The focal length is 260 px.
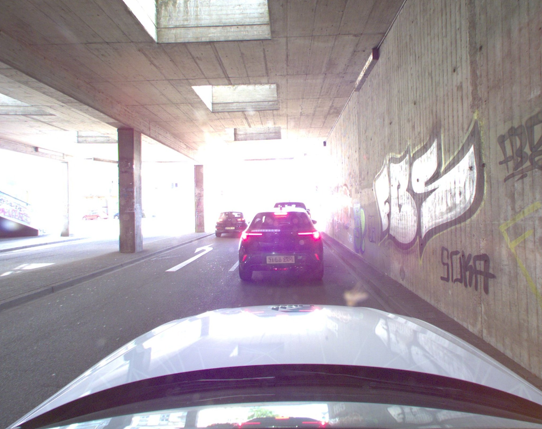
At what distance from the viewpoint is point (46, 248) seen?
12353mm

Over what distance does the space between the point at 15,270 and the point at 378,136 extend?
31.9 ft

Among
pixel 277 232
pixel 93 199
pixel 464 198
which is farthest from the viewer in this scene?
pixel 93 199

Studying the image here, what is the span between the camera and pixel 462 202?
9.52ft

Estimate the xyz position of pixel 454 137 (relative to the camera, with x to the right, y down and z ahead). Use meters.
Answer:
(2.24, -0.92, 2.97)

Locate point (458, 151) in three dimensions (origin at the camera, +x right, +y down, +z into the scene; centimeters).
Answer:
(223, -73, 289)

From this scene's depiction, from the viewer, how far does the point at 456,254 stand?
120 inches

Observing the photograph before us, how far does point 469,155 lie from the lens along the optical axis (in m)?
2.74

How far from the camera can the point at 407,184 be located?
4269mm

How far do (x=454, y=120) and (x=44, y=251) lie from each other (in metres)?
14.0

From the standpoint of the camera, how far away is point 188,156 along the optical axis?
44.6 feet

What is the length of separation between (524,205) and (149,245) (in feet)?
36.1

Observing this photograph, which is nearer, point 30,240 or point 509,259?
point 509,259

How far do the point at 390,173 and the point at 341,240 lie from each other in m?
5.32

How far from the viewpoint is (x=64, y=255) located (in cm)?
949

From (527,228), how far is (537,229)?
0.10 metres

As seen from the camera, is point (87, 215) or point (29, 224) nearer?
point (29, 224)

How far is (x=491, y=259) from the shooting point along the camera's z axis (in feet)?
8.13

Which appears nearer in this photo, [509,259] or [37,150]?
[509,259]

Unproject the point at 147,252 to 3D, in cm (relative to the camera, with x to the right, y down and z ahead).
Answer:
(-398, 122, 886)

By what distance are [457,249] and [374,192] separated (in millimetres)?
3092

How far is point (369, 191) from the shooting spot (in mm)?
6369

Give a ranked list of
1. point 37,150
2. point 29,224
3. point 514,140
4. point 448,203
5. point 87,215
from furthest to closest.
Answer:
point 87,215 → point 29,224 → point 37,150 → point 448,203 → point 514,140
